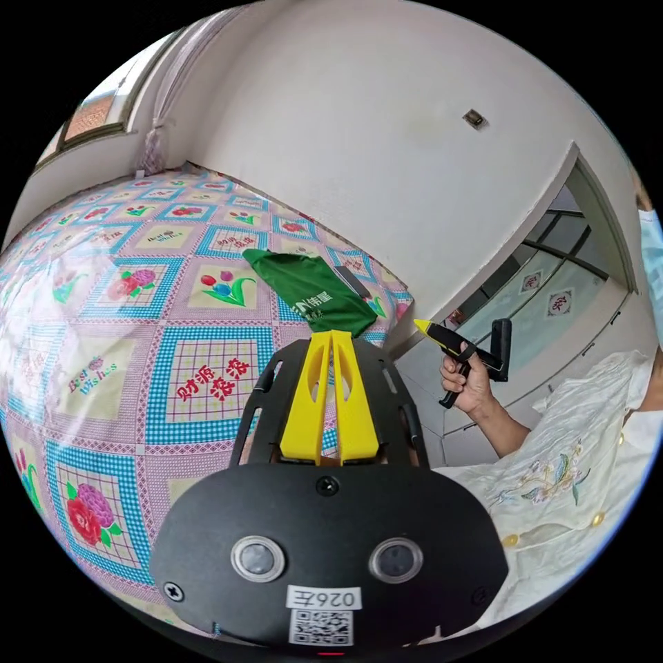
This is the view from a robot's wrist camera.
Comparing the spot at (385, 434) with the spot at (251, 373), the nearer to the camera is the spot at (385, 434).
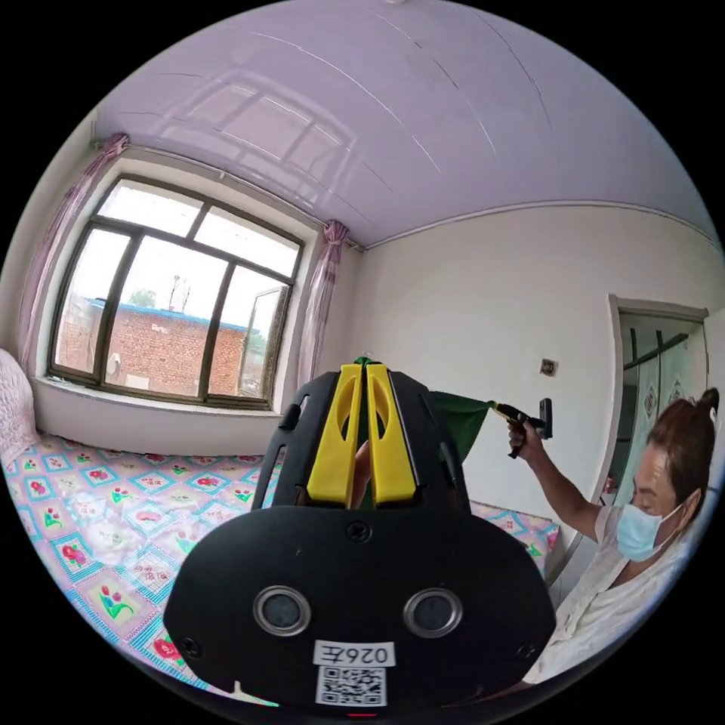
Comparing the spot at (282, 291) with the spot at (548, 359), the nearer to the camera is the spot at (548, 359).
